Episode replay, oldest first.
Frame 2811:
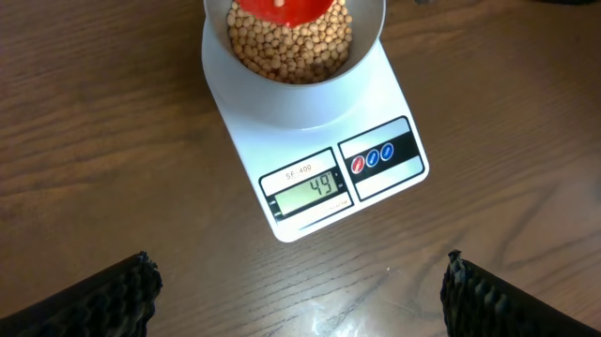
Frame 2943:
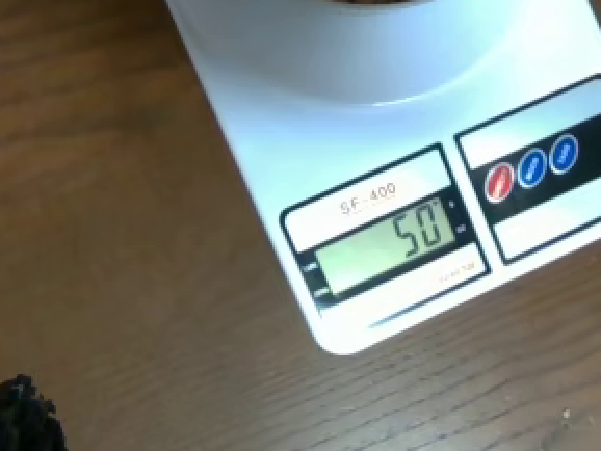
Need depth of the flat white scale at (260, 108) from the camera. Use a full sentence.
The distance between the camera and the flat white scale at (260, 108) comes out to 9.8 inches.
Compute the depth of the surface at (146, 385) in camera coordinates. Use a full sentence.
The surface at (146, 385) has a depth from the camera of 10.8 inches.
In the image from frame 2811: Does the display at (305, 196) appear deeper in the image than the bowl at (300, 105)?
yes
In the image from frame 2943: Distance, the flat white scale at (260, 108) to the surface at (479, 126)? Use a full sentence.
The straight-line distance between the flat white scale at (260, 108) and the surface at (479, 126) is 3.3 inches.
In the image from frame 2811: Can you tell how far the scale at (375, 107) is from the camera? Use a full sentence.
The image puts the scale at (375, 107) at a depth of 10.4 inches.
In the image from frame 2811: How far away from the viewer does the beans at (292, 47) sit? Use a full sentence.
Looking through the camera, the beans at (292, 47) are about 8.9 inches away.
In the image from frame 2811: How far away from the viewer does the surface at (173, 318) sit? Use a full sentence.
From the lens, the surface at (173, 318) is about 10.1 inches away.
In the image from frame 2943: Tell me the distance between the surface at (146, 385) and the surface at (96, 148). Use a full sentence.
A straight line from the surface at (146, 385) to the surface at (96, 148) would be 3.7 inches long.
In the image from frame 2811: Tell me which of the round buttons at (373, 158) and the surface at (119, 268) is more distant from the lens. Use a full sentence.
Measured from the camera, the farther of the round buttons at (373, 158) and the surface at (119, 268) is the round buttons at (373, 158).
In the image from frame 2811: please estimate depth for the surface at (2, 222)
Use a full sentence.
The distance from the camera to the surface at (2, 222) is 9.6 inches.
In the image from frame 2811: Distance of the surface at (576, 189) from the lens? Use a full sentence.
The surface at (576, 189) has a depth from the camera of 12.2 inches.
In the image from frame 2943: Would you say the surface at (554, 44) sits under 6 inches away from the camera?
no
